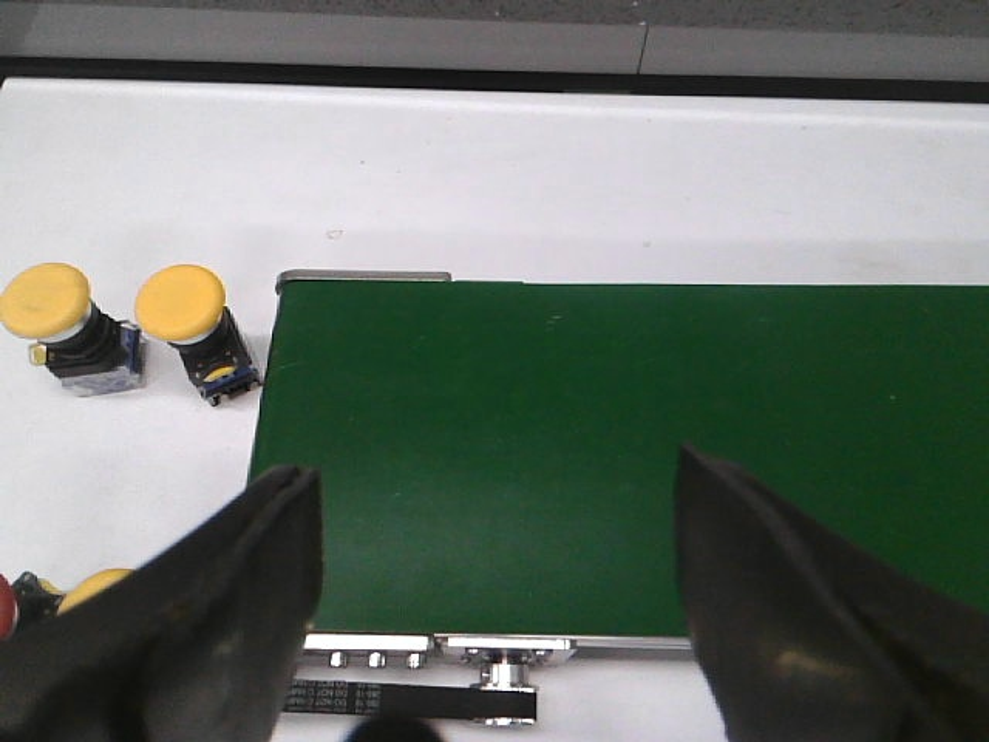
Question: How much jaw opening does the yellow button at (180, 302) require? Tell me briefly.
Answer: About 36 millimetres across.

